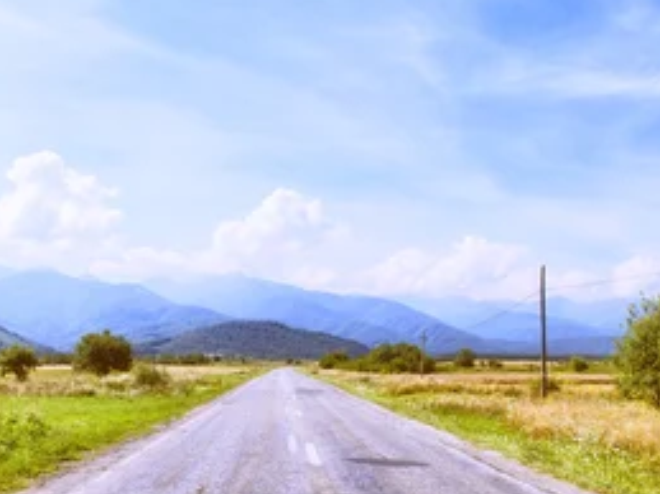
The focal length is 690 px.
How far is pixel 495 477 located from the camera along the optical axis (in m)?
12.5

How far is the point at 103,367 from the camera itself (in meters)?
70.9

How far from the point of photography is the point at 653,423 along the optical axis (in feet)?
62.2

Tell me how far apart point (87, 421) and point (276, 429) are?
680 cm

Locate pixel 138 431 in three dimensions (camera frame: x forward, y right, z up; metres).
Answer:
(19.89, -5.80, -5.58)

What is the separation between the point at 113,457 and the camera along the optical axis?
1446cm

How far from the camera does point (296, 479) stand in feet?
37.1

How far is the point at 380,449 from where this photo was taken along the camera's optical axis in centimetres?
1583

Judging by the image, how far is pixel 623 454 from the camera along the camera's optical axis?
16.0m

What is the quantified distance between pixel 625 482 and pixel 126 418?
1646cm

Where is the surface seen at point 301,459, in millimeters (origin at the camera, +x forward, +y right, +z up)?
(13717, -630, -4336)

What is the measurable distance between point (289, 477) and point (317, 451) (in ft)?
11.5

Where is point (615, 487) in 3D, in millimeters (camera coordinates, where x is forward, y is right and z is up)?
(11835, 4676, -4057)

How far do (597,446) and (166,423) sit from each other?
43.2 ft

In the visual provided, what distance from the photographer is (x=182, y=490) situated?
1030 centimetres

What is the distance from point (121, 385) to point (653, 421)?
34583 millimetres

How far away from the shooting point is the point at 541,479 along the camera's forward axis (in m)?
12.5
